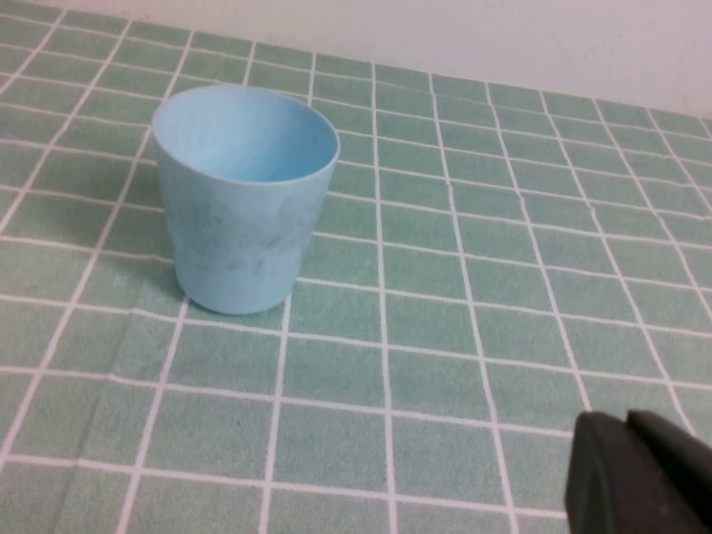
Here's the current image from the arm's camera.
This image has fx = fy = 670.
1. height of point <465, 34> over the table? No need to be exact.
0.04 meters
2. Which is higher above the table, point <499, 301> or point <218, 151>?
point <218, 151>
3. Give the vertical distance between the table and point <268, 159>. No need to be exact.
0.06 meters
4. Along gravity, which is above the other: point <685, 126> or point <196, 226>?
point <196, 226>
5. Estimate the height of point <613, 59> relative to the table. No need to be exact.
0.04 meters
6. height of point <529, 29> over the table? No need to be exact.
0.05 meters
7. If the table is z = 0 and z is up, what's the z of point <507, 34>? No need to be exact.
0.04 meters
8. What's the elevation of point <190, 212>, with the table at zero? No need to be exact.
0.07 meters
